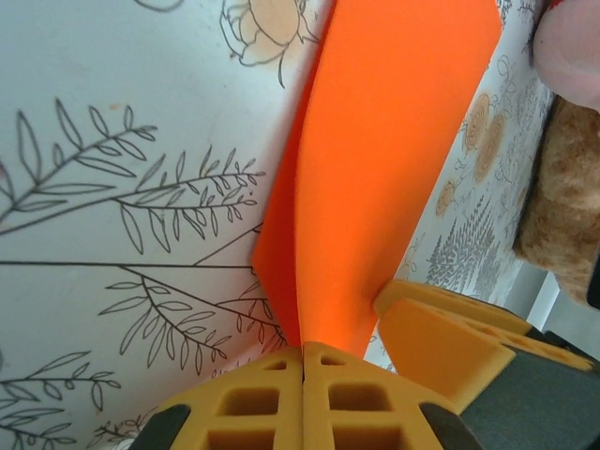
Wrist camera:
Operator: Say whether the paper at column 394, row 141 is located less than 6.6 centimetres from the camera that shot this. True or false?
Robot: false
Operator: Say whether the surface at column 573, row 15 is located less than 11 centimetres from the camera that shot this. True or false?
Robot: false
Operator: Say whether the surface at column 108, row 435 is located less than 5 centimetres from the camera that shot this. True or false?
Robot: false
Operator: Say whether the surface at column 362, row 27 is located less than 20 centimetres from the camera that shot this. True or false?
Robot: true
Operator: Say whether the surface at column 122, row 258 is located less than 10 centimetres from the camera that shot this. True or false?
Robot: true
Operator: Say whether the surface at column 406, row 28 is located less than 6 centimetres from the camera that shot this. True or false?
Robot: false
